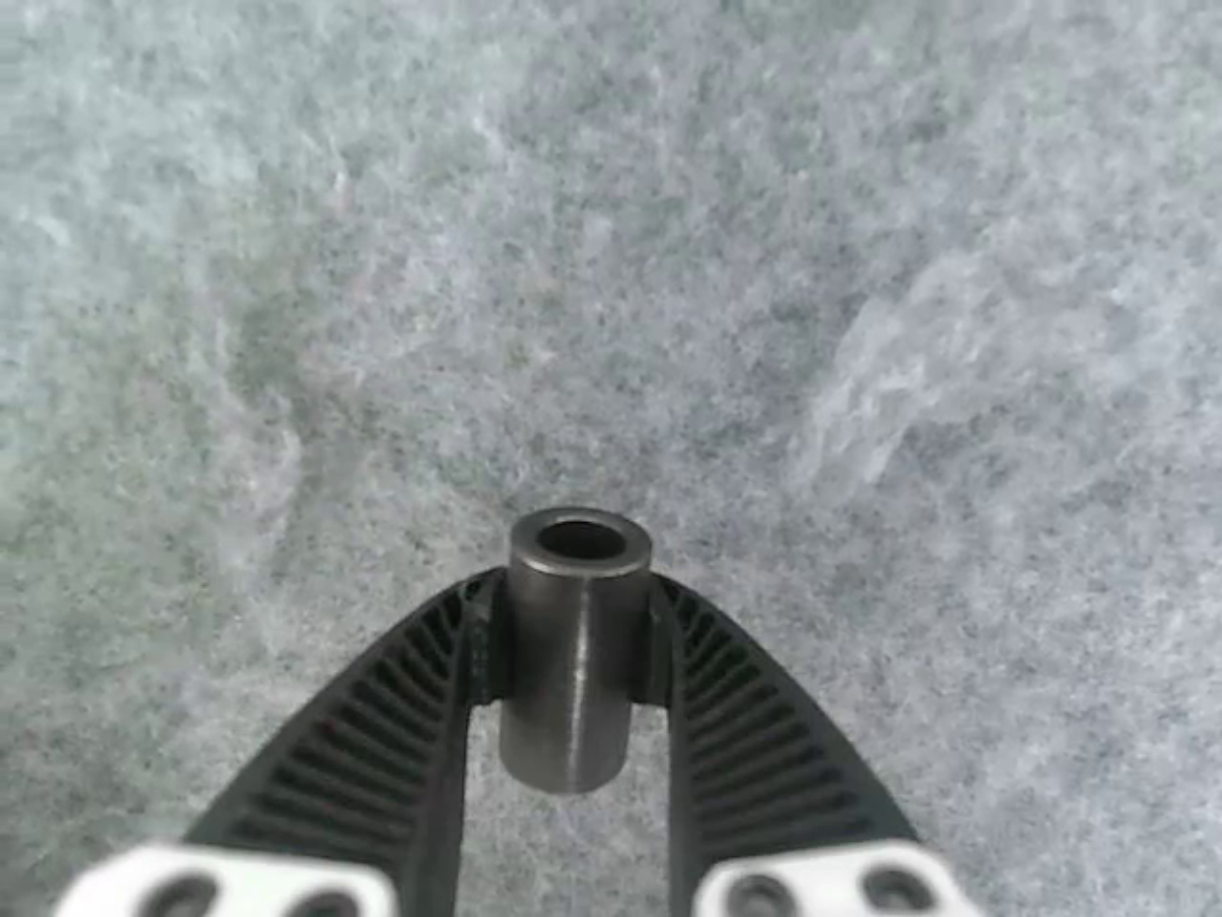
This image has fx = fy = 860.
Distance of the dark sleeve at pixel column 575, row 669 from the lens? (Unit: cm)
11.2 cm.
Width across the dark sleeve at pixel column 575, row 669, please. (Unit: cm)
1.8 cm.
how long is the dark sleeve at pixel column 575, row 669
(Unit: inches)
1.5 in.
